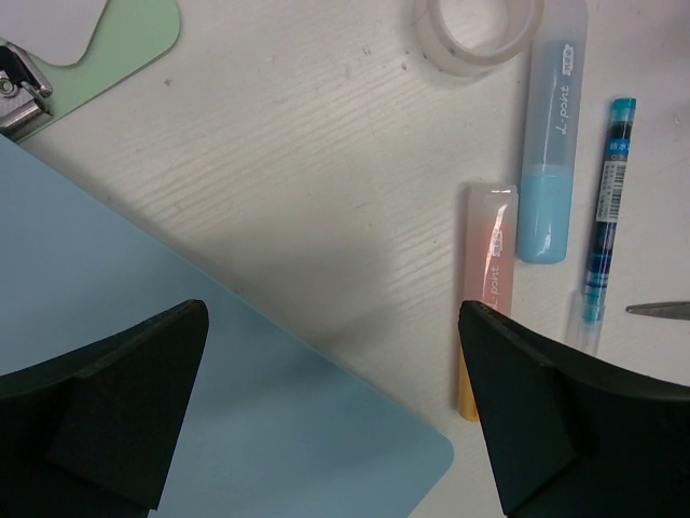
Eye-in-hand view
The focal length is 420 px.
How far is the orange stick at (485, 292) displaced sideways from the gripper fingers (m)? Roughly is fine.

Estimate: 0.07 meters right.

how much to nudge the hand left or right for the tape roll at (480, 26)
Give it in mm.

Just about 66 millimeters right.

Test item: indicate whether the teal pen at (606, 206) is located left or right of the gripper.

That's right.

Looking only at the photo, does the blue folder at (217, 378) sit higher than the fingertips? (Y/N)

N.

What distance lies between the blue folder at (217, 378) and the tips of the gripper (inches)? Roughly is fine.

3 inches in a straight line.

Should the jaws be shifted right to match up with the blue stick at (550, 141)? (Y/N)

Y.

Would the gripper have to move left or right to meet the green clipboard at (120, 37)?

For the green clipboard at (120, 37), it's left.

